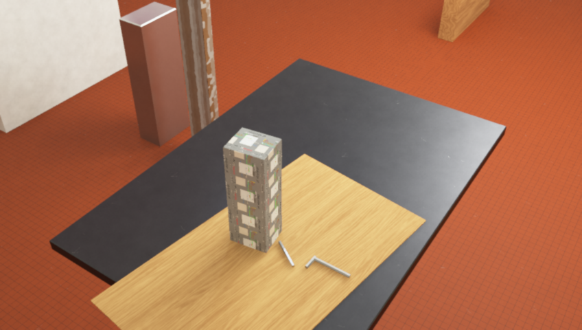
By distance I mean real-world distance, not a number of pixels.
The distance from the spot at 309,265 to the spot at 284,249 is 6 cm.
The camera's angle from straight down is 51 degrees.
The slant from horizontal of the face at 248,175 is 90 degrees.
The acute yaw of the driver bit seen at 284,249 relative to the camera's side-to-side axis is 67 degrees.
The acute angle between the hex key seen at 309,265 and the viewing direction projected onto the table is 56 degrees.
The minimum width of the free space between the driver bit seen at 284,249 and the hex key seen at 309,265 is 2 cm.
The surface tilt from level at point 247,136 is 0 degrees.
